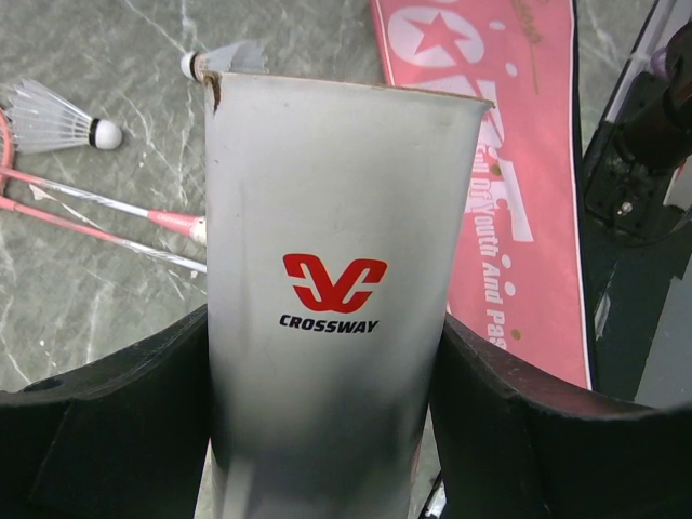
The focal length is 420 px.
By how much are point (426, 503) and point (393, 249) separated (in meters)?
0.304

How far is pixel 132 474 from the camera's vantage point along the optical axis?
3.19 inches

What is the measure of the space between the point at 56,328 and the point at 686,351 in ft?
1.754

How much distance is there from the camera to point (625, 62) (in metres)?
0.481

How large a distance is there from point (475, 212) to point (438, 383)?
0.266 m

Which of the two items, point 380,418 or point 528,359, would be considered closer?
point 380,418

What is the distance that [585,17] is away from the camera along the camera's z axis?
49.8cm

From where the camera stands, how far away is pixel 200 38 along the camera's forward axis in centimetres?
44.5

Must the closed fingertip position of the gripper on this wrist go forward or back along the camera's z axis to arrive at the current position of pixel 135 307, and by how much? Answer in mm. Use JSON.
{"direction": "forward", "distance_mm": 200}

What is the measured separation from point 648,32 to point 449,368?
1.935 feet

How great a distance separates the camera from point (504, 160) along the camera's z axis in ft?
1.304

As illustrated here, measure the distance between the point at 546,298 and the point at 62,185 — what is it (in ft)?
1.400

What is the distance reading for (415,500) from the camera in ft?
1.046

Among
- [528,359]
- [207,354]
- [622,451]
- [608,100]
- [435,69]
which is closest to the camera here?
[622,451]

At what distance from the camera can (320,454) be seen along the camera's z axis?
98 mm

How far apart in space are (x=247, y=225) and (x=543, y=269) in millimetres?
341

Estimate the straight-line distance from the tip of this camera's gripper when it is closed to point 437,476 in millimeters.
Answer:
242

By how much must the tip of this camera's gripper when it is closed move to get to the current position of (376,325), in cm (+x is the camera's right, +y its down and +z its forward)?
(1.3, -0.4, -6.1)

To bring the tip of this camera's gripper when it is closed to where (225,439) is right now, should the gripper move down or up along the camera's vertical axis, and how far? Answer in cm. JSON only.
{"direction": "down", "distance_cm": 2.7}

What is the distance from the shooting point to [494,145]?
1.308 ft

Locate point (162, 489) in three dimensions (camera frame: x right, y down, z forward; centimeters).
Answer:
(-4.1, 5.1, 9.4)

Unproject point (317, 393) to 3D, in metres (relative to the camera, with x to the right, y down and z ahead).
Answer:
(-0.006, 0.028, 0.092)

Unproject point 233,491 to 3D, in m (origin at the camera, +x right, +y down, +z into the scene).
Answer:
(-0.029, 0.060, 0.110)

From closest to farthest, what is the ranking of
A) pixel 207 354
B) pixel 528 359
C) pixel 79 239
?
pixel 207 354 < pixel 528 359 < pixel 79 239

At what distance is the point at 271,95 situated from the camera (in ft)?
0.241

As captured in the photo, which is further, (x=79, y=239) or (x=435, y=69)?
(x=435, y=69)

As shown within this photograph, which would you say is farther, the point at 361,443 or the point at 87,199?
the point at 87,199
